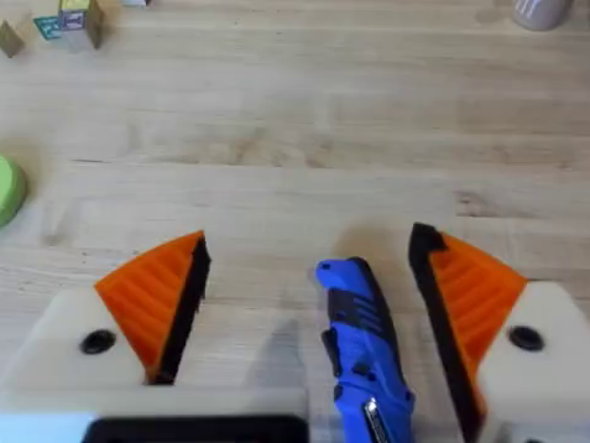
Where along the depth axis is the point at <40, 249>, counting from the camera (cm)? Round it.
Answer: 42 centimeters
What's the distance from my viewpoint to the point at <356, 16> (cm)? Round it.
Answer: 53 centimeters
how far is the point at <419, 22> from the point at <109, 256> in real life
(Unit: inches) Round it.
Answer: 17 inches
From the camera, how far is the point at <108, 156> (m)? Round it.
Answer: 0.46 meters
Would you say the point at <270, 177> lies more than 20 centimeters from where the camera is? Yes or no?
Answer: yes
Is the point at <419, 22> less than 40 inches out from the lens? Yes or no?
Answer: yes
